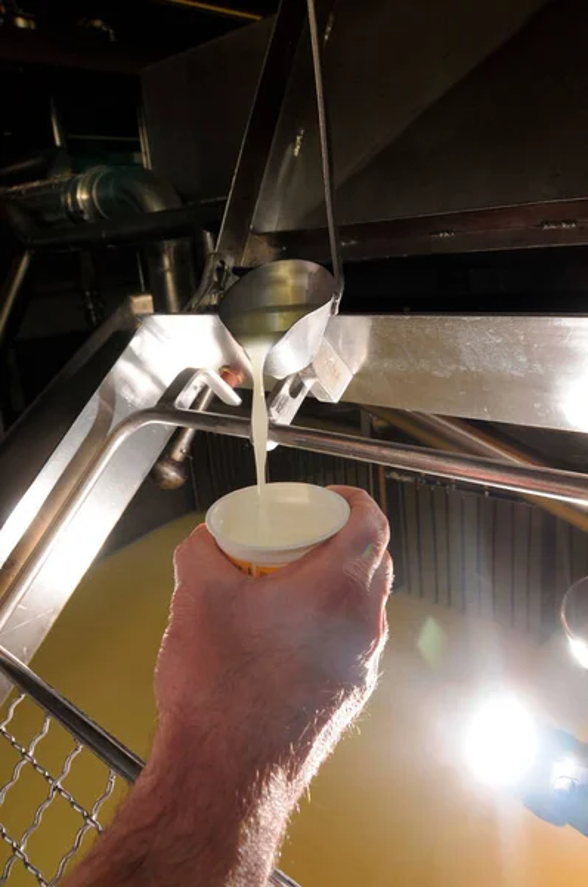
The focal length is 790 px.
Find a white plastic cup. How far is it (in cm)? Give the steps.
Position in the image: (285, 537)
Endpoints: (214, 537), (349, 509)
Size in the image = sqrt((349 - 214)^2 + (537 - 509)^2) = 138 px
True size: about 8.6 cm
Depth = focal length * true size / size in the image = 790 * 8.6 / 138 = 49.2 cm
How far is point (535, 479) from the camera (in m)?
0.47
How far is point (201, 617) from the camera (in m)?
0.46
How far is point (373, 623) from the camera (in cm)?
45.0
